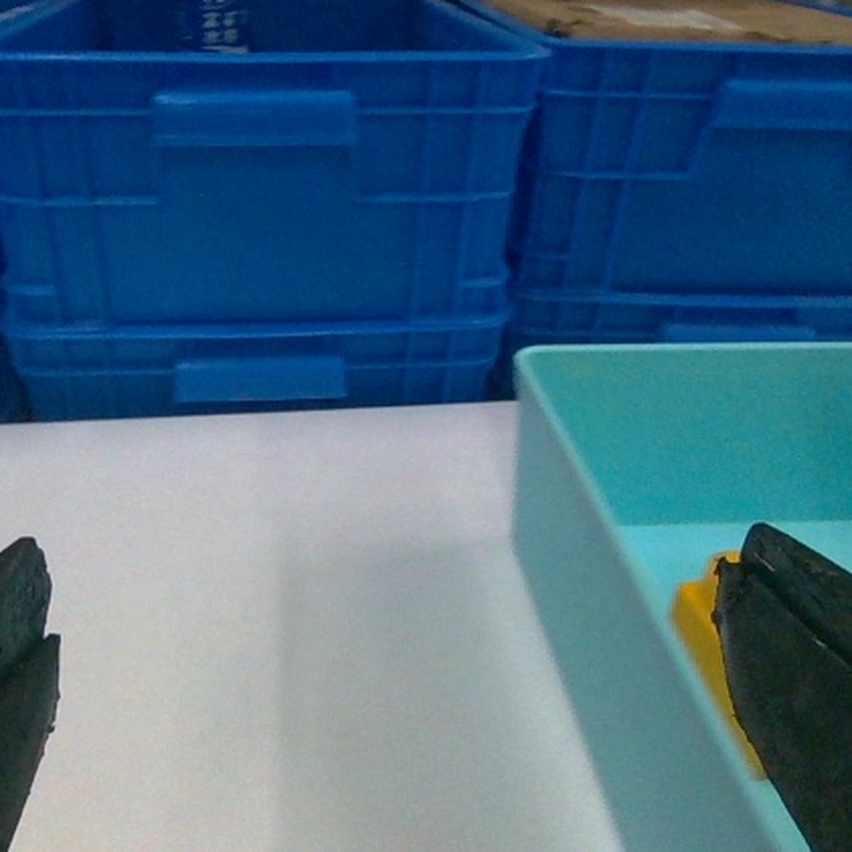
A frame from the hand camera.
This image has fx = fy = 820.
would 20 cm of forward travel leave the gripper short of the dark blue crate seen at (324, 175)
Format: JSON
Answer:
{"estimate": true}
